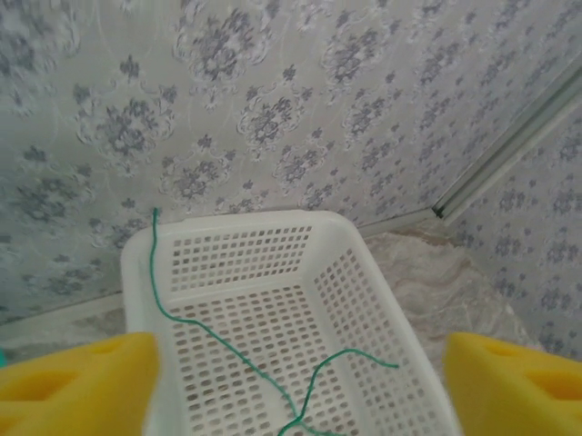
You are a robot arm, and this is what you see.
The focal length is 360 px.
Measure the sideways offset of the white basket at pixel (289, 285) from the jaws. I need it in cm. Leave out the unit. Use signs: + is right.
Answer: -1.3
How far should the end effector advance along its axis to be level with the white basket? I need it in cm. Leave out the unit.
Answer: 32.2
